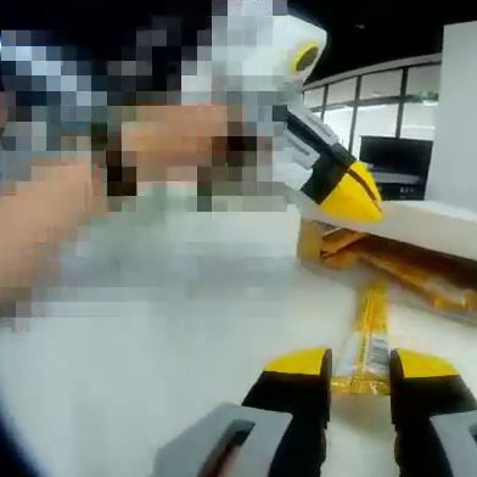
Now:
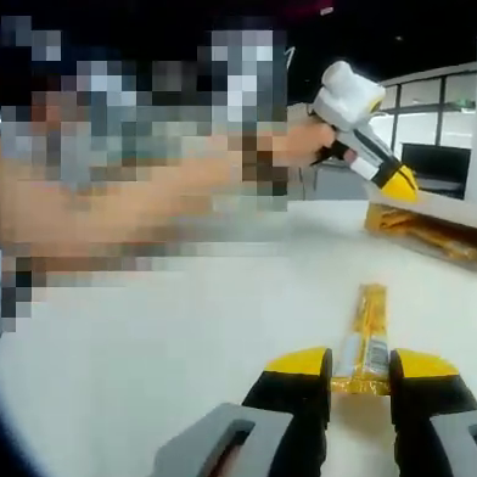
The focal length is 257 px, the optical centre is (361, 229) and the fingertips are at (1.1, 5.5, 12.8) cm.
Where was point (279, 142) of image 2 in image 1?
[132, 136]
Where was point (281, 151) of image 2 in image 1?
[137, 151]
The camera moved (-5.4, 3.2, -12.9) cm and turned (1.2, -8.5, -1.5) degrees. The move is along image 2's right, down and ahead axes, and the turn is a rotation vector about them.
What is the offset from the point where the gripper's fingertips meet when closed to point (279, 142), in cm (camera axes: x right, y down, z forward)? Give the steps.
Same point in image 1: (132, 136)
Lens distortion: too large to triangulate
Depth by eye ≈ 29.9 cm
Right of the camera ≈ -10.4 cm
Down from the camera ≈ -10.9 cm
From the fingertips = (right, down, depth) - fingertips = (-10.4, -10.9, 29.9) - (1.1, 5.5, 12.8) = (-11.5, -16.4, 17.1) cm
If I closed now, would that point be between the fingertips? no
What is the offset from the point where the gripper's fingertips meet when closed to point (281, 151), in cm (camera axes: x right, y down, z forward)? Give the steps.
Same point in image 1: (137, 151)
Lens distortion: too large to triangulate
Depth by eye ≈ 30.5 cm
Right of the camera ≈ -10.2 cm
Down from the camera ≈ -9.9 cm
From the fingertips = (right, down, depth) - fingertips = (-10.2, -9.9, 30.5) - (1.1, 5.5, 12.8) = (-11.3, -15.4, 17.7) cm
If I closed now, would that point be between the fingertips? no
